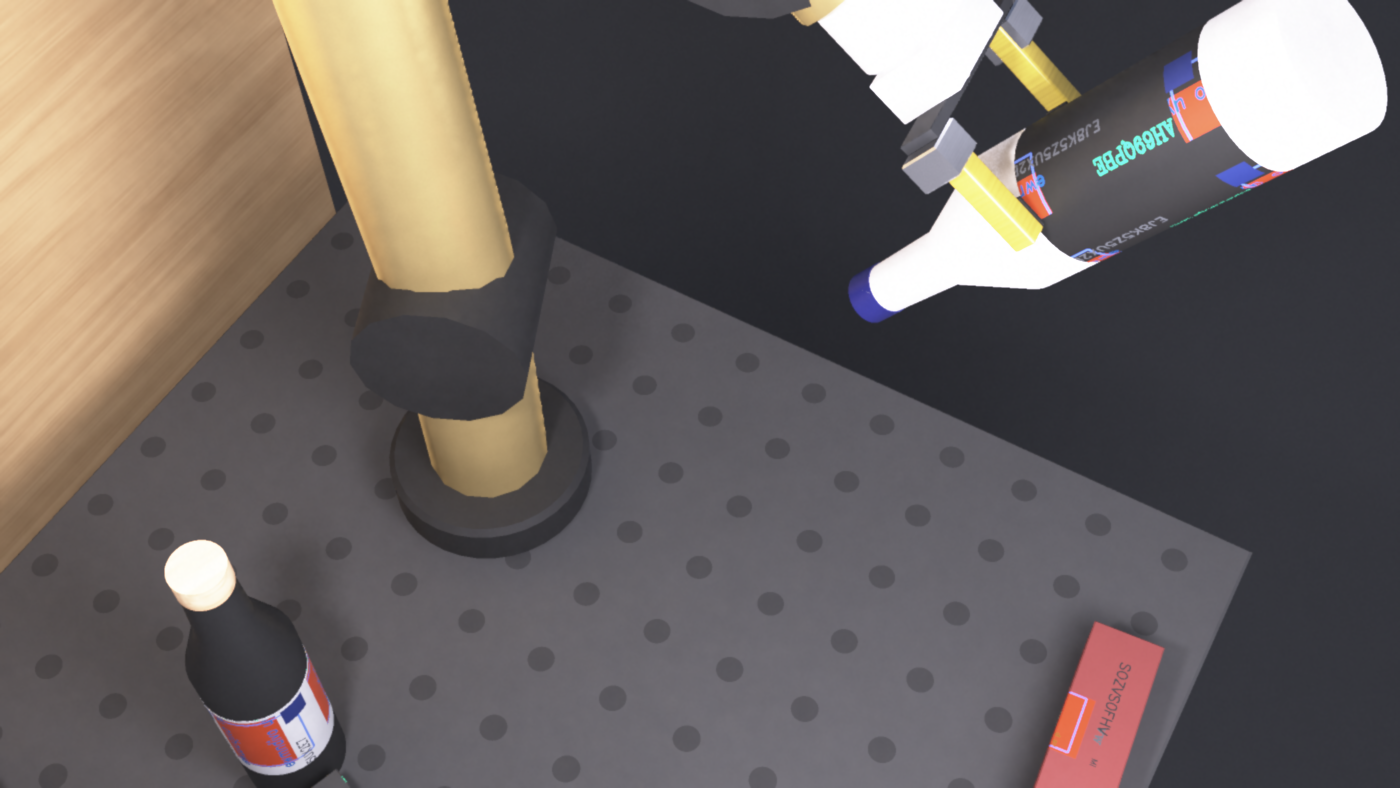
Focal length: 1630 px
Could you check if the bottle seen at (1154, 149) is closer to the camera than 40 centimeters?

No.

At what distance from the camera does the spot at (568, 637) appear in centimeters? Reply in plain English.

Somewhere near 102.7 centimeters.

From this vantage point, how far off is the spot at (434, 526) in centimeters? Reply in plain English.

It's roughly 103.8 centimeters from the lens.

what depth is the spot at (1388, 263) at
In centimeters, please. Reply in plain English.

It's 217.4 centimeters away.

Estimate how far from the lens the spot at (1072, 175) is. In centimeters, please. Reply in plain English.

Its depth is about 76.2 centimeters.

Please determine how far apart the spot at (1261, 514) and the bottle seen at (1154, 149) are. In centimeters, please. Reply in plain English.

It comes to 133.8 centimeters.

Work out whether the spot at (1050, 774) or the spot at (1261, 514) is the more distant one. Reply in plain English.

Farther: the spot at (1261, 514)

